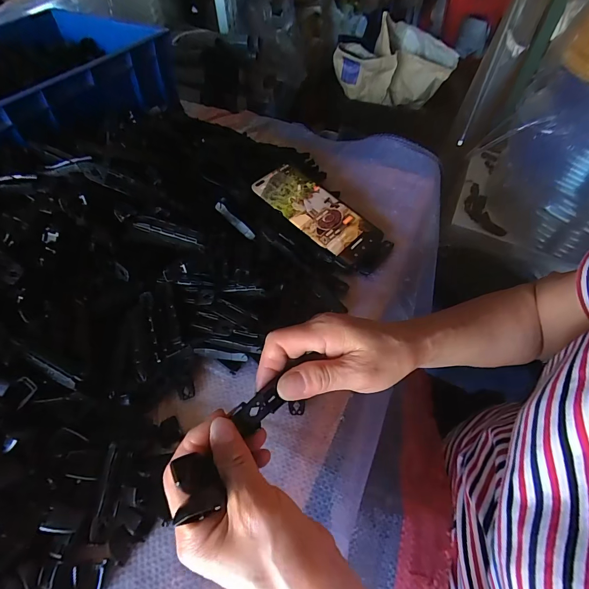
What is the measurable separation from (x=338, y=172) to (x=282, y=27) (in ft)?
2.917

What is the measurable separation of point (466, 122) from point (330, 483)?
3.606ft

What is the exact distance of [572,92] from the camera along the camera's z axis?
62.6 centimetres

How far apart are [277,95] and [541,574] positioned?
1.313 meters

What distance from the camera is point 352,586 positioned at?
192 mm

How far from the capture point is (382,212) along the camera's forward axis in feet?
1.511

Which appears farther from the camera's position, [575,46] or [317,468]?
[575,46]

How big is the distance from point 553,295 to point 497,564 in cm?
22.1

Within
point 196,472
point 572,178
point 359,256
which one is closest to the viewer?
point 196,472

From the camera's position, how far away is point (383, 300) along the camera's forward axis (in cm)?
37.9

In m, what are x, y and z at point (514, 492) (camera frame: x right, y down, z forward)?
(0.137, 0.123, 0.214)

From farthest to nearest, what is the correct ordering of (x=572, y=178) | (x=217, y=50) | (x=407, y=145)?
(x=217, y=50) > (x=572, y=178) > (x=407, y=145)

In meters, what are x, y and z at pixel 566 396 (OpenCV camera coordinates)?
(0.165, 0.062, 0.210)

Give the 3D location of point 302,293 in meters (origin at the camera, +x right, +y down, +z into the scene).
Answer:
(0.009, -0.001, 0.353)

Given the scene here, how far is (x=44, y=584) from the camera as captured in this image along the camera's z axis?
0.228 metres

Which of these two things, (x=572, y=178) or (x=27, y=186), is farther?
(x=572, y=178)

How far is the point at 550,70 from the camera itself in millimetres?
692

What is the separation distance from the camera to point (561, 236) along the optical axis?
28.99 inches

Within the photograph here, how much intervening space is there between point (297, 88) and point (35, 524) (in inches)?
53.70

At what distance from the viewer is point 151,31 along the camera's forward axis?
1.740 ft

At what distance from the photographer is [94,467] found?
0.252 metres

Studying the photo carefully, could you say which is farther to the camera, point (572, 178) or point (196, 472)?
point (572, 178)

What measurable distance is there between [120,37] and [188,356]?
564 millimetres
